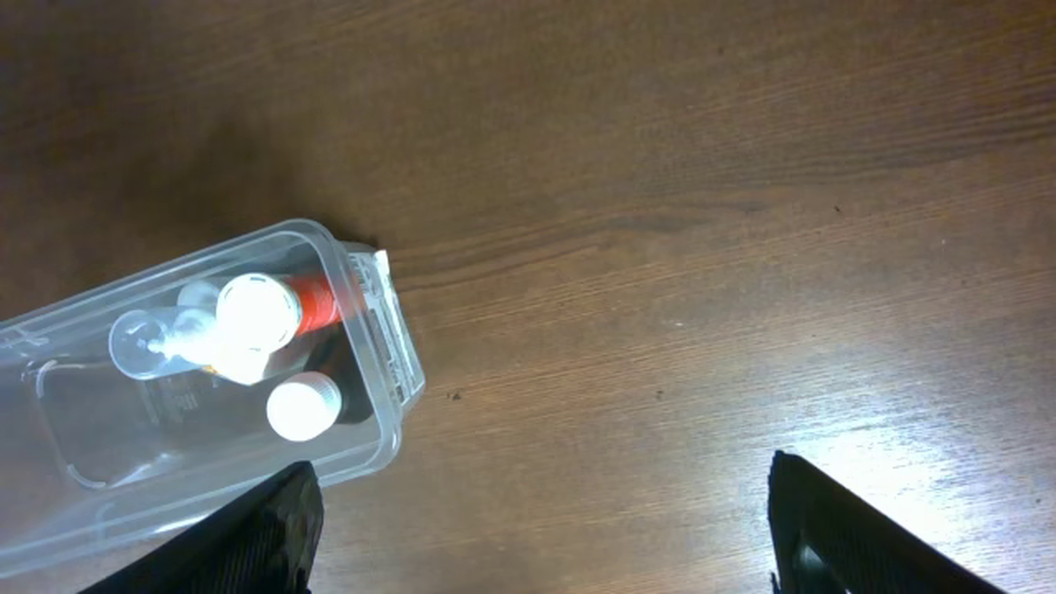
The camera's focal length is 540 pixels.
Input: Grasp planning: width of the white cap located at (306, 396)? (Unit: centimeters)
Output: 3.5
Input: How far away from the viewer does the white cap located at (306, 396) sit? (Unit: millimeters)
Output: 252
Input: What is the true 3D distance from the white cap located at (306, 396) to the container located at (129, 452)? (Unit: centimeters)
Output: 24.7
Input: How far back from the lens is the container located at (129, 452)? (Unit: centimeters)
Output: 39.3
